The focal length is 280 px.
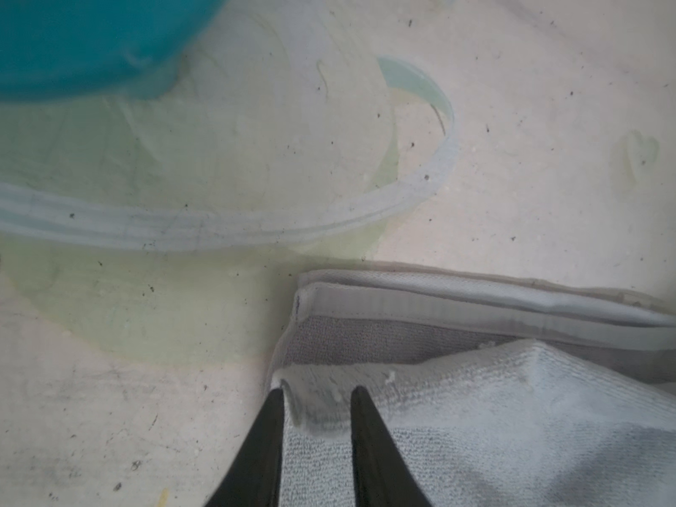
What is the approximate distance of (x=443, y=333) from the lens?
0.173 meters

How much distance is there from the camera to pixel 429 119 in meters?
0.166

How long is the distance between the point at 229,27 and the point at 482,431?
241mm

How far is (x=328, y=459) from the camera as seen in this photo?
15.0 cm

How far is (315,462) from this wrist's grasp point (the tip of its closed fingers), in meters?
0.074

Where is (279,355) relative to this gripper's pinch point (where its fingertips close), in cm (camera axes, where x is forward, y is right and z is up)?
(5.1, -2.3, -0.1)

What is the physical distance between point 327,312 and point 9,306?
0.139 m

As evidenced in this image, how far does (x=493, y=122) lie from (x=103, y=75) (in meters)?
0.207

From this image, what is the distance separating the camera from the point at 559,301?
203 mm

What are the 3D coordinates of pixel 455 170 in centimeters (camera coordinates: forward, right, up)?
(17.4, 6.9, 4.7)

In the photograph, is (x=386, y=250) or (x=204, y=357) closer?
(x=204, y=357)

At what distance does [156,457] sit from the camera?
0.135 m

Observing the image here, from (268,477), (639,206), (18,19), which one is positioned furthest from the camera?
(639,206)

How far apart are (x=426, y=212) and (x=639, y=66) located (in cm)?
19.8

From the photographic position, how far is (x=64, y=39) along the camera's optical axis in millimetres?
107

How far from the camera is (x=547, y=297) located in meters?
0.199

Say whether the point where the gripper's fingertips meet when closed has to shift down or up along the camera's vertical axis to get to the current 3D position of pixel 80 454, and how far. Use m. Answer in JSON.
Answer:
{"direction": "down", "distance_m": 0.038}

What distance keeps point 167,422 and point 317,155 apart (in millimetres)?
144

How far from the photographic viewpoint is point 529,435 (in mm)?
185

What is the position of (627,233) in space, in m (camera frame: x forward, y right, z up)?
(0.223, 0.210, 0.014)

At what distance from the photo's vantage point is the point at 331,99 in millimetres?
147

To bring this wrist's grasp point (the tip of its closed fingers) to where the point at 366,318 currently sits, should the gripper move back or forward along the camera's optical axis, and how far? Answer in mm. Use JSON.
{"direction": "forward", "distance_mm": 63}

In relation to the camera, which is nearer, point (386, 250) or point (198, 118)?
point (198, 118)

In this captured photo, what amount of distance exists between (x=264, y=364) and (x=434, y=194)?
130mm

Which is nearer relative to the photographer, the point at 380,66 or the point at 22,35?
the point at 22,35

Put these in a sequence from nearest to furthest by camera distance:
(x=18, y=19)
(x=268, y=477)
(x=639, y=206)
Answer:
(x=268, y=477) < (x=18, y=19) < (x=639, y=206)

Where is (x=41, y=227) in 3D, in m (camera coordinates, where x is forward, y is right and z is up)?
(0.113, -0.127, 0.011)
